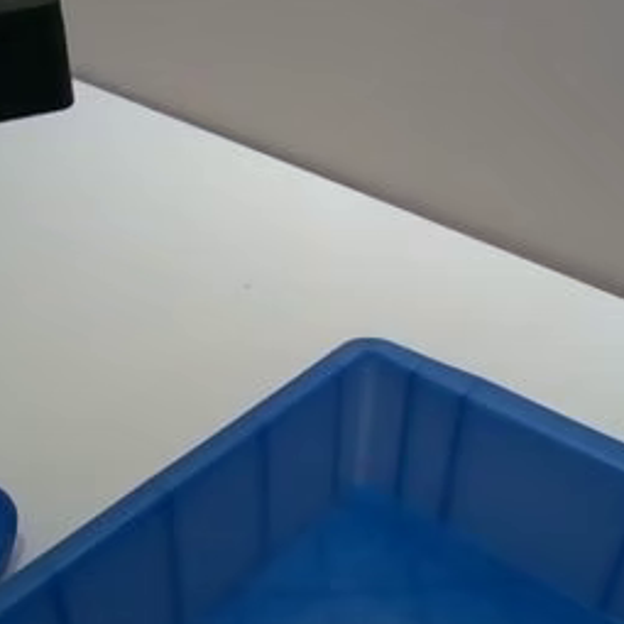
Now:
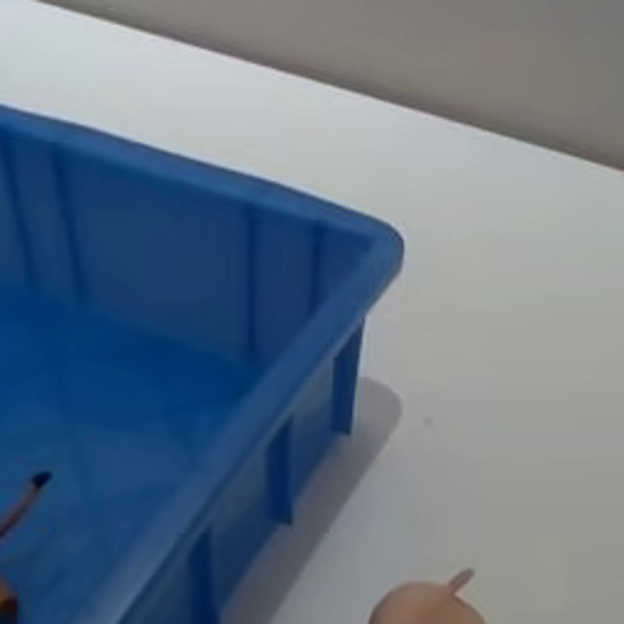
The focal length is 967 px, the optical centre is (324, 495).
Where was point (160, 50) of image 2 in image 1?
[502, 265]
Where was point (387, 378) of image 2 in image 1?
out of view
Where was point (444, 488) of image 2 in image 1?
out of view
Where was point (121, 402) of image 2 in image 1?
out of view
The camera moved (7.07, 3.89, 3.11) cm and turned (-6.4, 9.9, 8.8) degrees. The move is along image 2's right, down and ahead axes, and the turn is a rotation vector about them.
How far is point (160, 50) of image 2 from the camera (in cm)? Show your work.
In image 1: (502, 265)
Lens distortion: small
Corrected for the turn = (502, 265) rotated by (6.4, -9.9, -8.8) degrees = (290, 139)
Disparity in x = 290 - 160 = 130 px
Pixels from centre = 290 - 324 = -34 px
Depth = (focal length · move right - pixels from centre · move ahead) / disparity = (967 · 7.07 - (-34) · 3.11) / 130 = (6836.69 - (-105.74)) / 130 = 6942.43 / 130 = 53.4 cm
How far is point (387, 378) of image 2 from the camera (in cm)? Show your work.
In image 1: out of view, so can't triangulate
Depth by eye ≈ 36.3 cm
